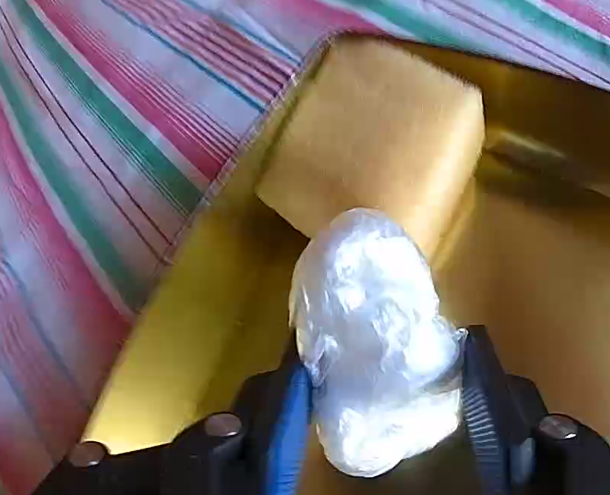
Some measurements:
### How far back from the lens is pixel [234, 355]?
That's 0.164 meters.

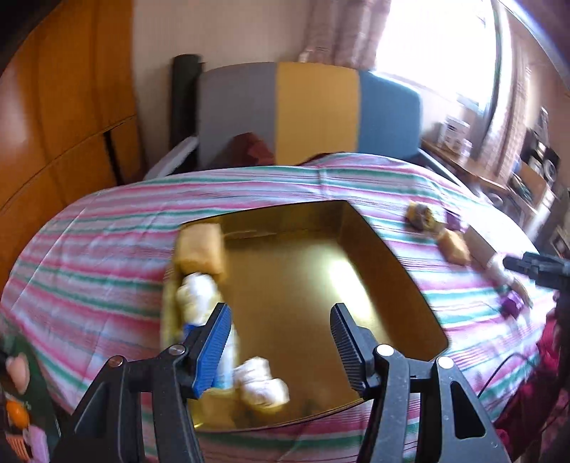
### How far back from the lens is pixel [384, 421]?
That's 0.040 meters.

